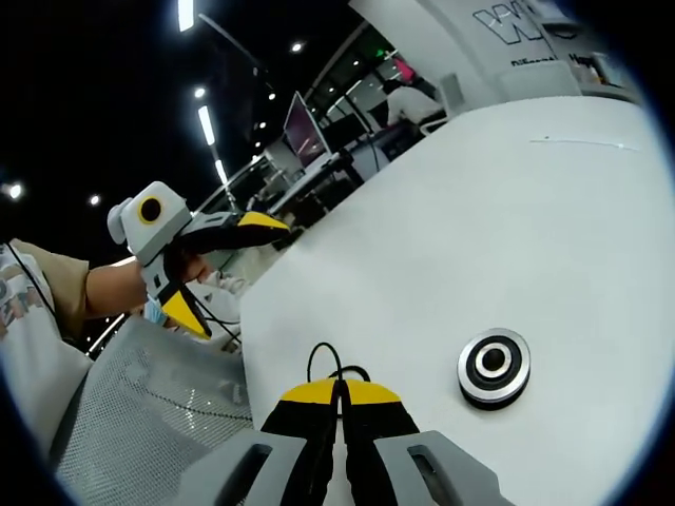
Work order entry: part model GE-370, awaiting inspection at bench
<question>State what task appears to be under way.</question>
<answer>Apparently handling a small round part with hand-held grippers</answer>
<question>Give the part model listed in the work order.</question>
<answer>GE-370</answer>
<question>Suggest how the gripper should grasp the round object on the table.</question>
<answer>Grip it gently by its outer rim</answer>
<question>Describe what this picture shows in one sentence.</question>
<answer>A gripper with yellow-tipped black fingers points at a white table holding a round black and silver part, while a person at the left holds a similar gripper in an office-like room.</answer>
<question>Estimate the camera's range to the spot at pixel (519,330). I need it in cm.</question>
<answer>10.1 centimeters</answer>
